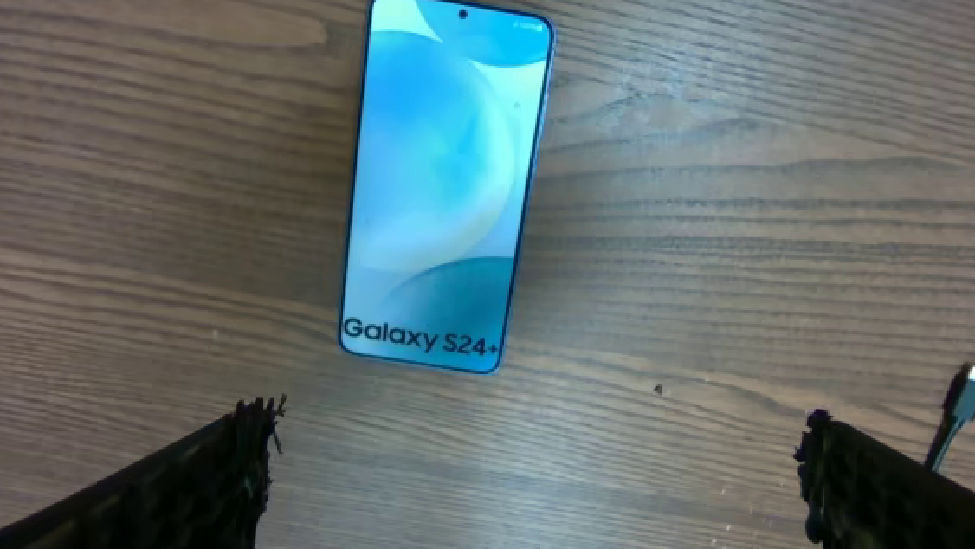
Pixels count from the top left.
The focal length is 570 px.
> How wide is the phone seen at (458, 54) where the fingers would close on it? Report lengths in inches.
2.9
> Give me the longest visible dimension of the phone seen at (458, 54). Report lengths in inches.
6.1
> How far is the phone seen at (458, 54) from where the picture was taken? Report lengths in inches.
8.9
